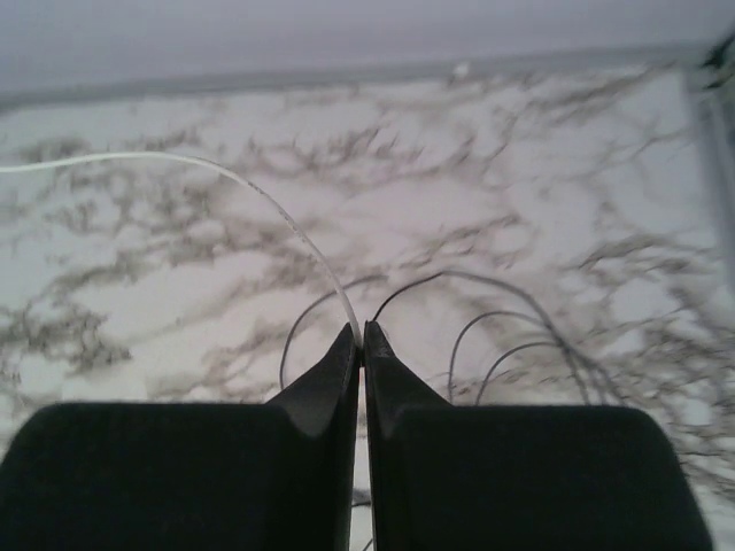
Where along the depth axis is the spot at pixel x=272, y=153, counting from the camera in m?
0.502
Camera distance of the spot at pixel x=157, y=21 in m?
0.495
From where the camera sits, does the spot at pixel x=525, y=69 lie nearer than the spot at pixel x=439, y=377?
no
Range to the spot at pixel x=64, y=45 in m?
0.533
What distance separates the spot at pixel x=525, y=69 from the spot at pixel x=64, y=45 in m?
0.542
Find the distance between the spot at pixel x=175, y=359 and the camera. [m]
0.439
